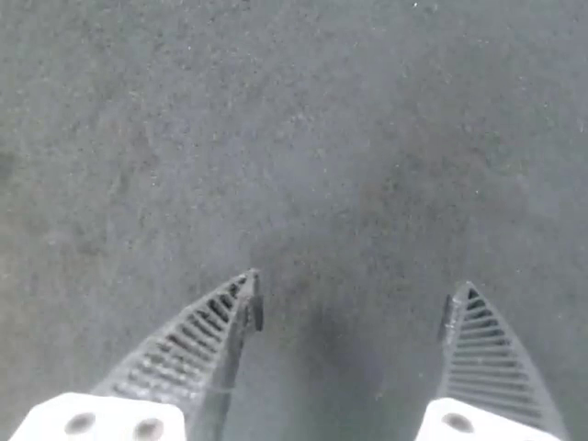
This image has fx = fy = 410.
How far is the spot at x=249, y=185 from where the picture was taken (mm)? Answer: approx. 165 mm
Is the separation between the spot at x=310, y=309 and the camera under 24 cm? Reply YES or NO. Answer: YES
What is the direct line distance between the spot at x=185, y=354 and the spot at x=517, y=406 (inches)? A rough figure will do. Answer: approx. 3 in
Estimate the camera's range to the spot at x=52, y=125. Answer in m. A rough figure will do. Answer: approx. 0.16 m
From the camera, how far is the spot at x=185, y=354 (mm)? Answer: approx. 91 mm
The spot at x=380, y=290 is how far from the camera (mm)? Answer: approx. 158 mm
